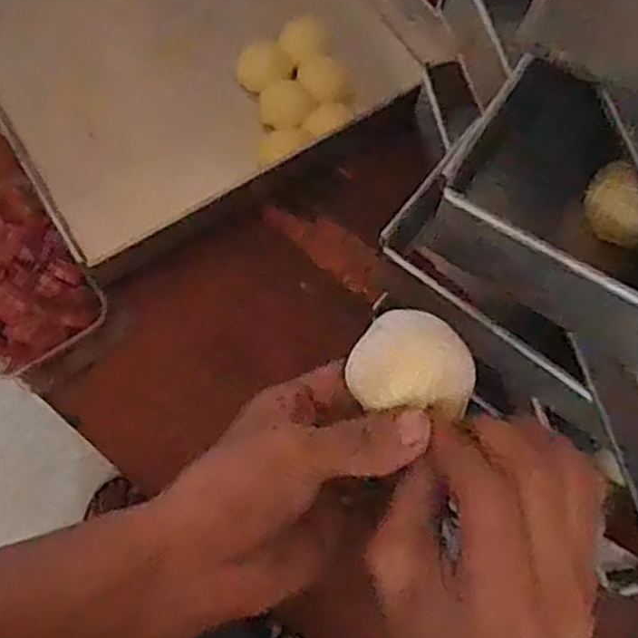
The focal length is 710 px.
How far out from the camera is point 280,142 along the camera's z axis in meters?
0.68

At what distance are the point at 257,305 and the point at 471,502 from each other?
16.32 inches

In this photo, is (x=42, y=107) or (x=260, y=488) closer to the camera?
(x=260, y=488)

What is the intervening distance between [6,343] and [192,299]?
0.546ft

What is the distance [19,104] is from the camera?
27.22 inches

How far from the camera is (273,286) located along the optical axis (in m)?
0.64

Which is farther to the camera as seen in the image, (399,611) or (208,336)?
(208,336)

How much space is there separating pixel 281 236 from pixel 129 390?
19.1 cm

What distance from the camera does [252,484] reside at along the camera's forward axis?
0.26 m

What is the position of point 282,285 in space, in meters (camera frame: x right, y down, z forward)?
(-0.035, -0.032, 0.643)

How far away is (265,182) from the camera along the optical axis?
60.9 cm

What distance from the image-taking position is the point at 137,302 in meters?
0.60

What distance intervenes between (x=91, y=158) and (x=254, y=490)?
51.0 cm

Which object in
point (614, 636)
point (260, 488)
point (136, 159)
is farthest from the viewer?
point (136, 159)

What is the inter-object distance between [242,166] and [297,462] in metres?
0.47

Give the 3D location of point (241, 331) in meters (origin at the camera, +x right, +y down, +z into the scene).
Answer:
(-0.071, 0.010, 0.635)

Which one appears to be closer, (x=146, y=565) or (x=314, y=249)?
(x=146, y=565)

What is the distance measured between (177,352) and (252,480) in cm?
37.0

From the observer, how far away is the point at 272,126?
68.2 centimetres

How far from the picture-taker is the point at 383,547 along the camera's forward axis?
0.874 feet

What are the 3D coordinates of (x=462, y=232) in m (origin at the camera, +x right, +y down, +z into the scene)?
(0.089, -0.055, 0.456)

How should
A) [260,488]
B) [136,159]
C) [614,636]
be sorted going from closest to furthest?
1. [260,488]
2. [614,636]
3. [136,159]

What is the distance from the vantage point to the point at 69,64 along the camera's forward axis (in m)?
0.72
